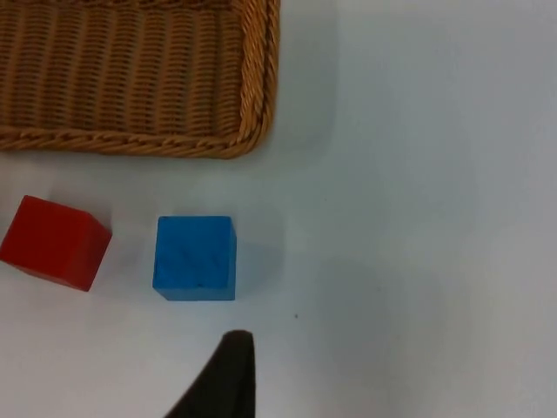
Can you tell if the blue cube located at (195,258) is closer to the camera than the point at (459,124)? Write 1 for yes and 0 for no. 1
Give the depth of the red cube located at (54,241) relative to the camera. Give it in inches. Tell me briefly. The red cube located at (54,241) has a depth from the camera of 14.0 in.
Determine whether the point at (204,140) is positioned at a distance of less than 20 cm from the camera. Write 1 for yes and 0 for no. 0
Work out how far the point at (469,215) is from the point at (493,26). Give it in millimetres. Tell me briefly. Going straight from the point at (469,215) to the point at (493,26) covers 180 mm.
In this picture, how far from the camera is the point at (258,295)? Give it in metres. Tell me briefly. The camera is separated from the point at (258,295) by 0.389 m.
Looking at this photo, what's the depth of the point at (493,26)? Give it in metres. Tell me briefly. The z-distance from the camera to the point at (493,26) is 0.465 m.
